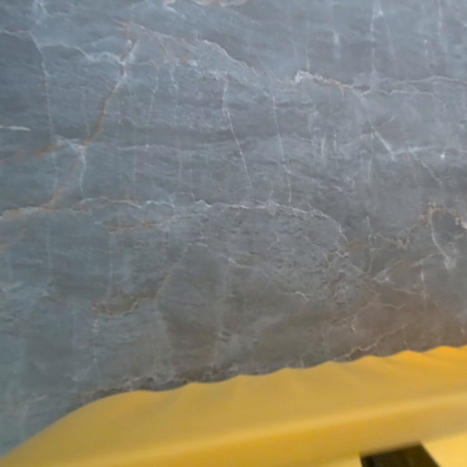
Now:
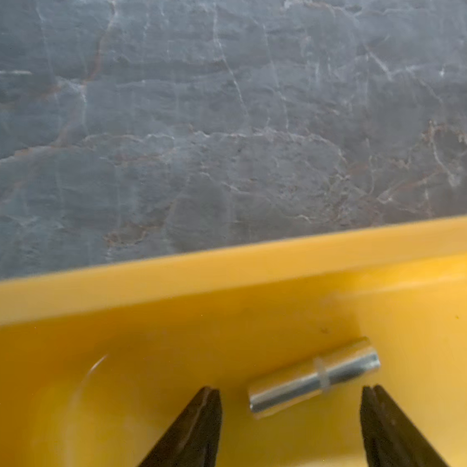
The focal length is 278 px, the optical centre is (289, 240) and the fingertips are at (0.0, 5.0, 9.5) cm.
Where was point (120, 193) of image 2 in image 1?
[113, 261]
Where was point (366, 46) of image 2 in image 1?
[372, 125]
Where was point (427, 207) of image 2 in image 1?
[422, 289]
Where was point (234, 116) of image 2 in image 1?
[238, 187]
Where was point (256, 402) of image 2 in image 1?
out of view
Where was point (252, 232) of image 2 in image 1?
[247, 307]
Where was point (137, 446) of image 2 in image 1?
out of view
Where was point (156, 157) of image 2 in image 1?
[154, 224]
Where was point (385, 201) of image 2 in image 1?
[381, 281]
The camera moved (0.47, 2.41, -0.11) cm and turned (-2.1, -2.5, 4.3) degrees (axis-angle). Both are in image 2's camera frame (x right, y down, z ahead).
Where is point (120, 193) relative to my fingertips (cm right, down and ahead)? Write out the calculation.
In image 1: (113, 261)
Lens distortion: small
With the camera's turn undone = (113, 261) rotated by (2.1, 2.5, -4.3) degrees = (132, 263)
Parallax in y = 263 - 193 = 70 px
Pixels from centre = 263 - 240 = 23 px
Depth = (focal length * move down - pixels from centre * move ahead) / parallax = (278 * 2.41 - 23 * (-0.11)) / 70 = (669.98 - (-2.53)) / 70 = 672.51 / 70 = 9.6 cm
Right of the camera = (x - centre x) * depth / focal length = (120 - 289) * 9.6 / 278 = -5.8 cm
Down from the camera = (y - centre y) * depth / focal length = (193 - 240) * 9.6 / 278 = -1.6 cm
From the fingertips = (right, down, depth) - fingertips = (-5.8, -1.6, 9.6) - (0.0, 5.0, 9.5) = (-5.8, -6.6, 0.1) cm
Between the fingers? no
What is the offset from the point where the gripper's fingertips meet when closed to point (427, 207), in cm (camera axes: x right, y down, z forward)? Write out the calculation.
In image 1: (422, 289)
Lens distortion: small, but non-square pixels can throw off triangulation
Estimated depth: about 12.0 cm
Right of the camera = (x - centre x) * depth / focal length = (427 - 289) * 12.0 / 278 = 6.0 cm
Down from the camera = (y - centre y) * depth / focal length = (207 - 240) * 12.0 / 278 = -1.4 cm
From the fingertips = (right, down, depth) - fingertips = (6.0, -1.4, 12.0) - (0.0, 5.0, 9.5) = (6.0, -6.4, 2.5) cm
Between the fingers? no
